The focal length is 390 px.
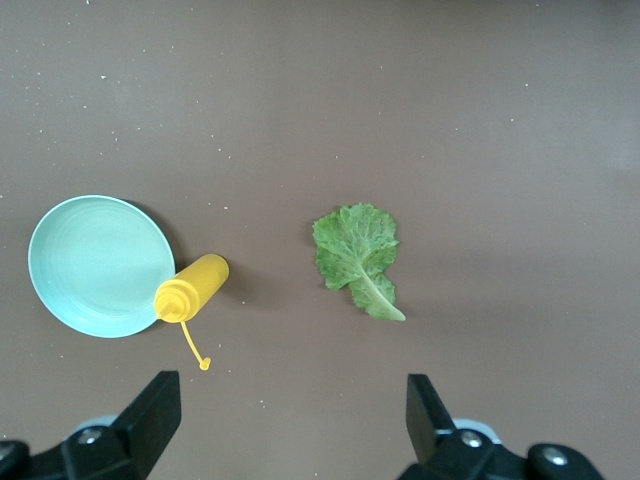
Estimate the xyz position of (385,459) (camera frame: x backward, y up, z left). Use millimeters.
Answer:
(-597, -338, -98)

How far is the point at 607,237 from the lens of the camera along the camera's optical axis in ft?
1.729

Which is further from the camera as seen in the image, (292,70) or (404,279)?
(404,279)

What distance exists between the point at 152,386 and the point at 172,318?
0.278 m

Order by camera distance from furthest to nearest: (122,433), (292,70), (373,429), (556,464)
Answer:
1. (373,429)
2. (292,70)
3. (122,433)
4. (556,464)

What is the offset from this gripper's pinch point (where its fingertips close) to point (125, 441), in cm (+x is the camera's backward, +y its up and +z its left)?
(5.2, 0.1, 4.7)

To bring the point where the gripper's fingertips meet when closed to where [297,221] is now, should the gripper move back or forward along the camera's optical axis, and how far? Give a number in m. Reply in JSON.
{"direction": "forward", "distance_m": 0.364}

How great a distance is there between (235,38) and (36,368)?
21.91 inches

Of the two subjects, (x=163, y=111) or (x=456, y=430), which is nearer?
(x=456, y=430)

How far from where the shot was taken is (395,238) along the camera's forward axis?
20.88 inches

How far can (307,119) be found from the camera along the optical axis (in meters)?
0.502

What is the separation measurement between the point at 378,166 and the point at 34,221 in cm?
47.9

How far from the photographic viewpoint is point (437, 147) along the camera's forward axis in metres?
0.507

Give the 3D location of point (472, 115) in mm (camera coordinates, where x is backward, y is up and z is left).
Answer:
(-499, 164, -194)

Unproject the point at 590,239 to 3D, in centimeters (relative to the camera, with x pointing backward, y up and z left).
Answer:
(-52.8, 0.3, -36.9)

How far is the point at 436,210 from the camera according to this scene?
523mm

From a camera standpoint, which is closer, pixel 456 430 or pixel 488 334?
pixel 456 430

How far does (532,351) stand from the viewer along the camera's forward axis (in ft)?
1.833

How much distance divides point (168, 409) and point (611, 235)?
0.600 m

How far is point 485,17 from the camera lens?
47.8 centimetres

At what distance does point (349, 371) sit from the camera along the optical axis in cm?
56.9

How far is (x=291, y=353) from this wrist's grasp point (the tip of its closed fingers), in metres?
0.416

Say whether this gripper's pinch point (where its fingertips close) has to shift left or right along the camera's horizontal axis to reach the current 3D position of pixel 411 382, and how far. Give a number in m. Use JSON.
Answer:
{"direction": "right", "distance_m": 0.042}

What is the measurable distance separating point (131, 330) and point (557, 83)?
2.155 feet

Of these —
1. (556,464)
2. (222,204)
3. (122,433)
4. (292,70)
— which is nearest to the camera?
(556,464)

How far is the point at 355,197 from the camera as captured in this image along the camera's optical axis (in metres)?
0.521

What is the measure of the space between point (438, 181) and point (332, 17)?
0.812ft
